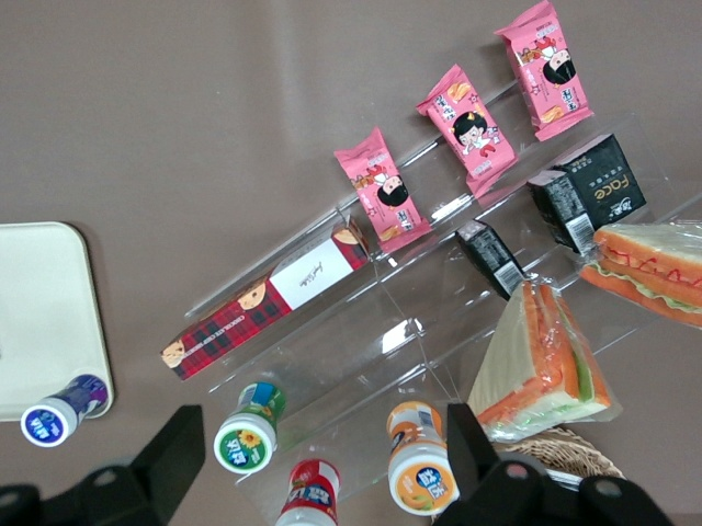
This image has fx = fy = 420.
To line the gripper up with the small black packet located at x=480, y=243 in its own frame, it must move 4.3 centimeters up.
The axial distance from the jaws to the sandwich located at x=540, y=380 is 12.8 centimeters.
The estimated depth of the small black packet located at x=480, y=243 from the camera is 37.0 centimeters.
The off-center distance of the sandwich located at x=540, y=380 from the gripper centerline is 13.5 centimeters to the right.
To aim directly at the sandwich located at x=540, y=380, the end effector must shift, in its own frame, down.
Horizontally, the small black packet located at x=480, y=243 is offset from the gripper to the right.
